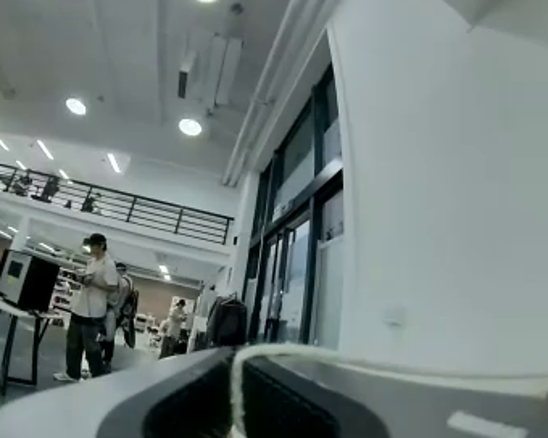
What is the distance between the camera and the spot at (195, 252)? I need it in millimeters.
roughly 5819 millimeters

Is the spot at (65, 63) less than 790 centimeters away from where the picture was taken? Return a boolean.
true

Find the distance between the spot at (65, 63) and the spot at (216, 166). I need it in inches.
roughly 194.7 inches

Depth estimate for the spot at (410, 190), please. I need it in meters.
roughly 1.186 meters

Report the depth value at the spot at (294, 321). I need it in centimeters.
roughly 257.8 centimeters

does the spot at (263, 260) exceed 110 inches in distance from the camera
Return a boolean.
true

